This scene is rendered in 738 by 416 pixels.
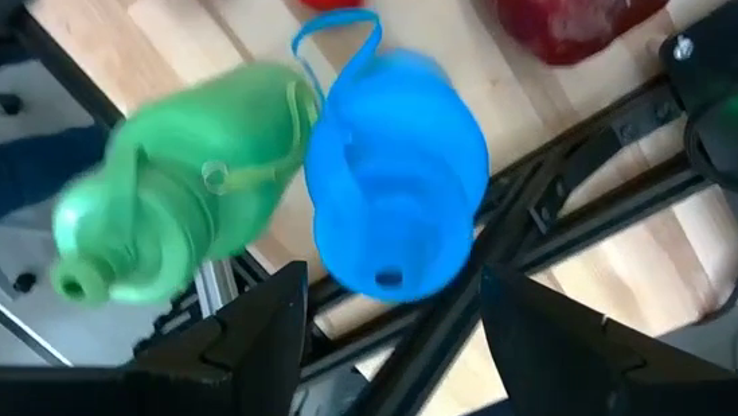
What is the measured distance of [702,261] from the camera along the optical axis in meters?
0.317

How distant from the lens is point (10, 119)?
1110 mm

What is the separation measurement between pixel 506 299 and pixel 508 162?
0.225m

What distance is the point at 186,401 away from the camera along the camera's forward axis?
1.82 inches

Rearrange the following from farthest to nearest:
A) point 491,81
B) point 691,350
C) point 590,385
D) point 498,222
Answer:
point 691,350
point 491,81
point 498,222
point 590,385

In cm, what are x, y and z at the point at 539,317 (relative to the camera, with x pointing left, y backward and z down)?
(-3.0, -7.8, 1.9)

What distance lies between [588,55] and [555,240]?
0.417 ft

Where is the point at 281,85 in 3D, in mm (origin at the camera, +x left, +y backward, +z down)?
(48, -236, -67)

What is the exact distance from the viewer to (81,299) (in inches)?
4.60

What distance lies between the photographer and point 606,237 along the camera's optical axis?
0.955 ft

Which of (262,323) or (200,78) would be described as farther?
(200,78)

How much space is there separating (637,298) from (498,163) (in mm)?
152

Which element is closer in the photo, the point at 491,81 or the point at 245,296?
the point at 245,296

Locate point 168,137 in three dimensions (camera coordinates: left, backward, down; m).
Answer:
(0.075, -0.160, -0.026)

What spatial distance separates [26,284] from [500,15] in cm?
165.1

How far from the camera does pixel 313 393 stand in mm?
373

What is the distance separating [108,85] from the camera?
297 mm

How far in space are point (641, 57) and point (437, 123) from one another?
0.189 meters

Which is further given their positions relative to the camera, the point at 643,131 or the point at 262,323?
the point at 643,131

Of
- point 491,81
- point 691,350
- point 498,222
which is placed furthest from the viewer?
point 691,350

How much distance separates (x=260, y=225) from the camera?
18.6 cm

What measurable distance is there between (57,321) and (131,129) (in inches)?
65.40

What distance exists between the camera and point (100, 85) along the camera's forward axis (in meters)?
0.297
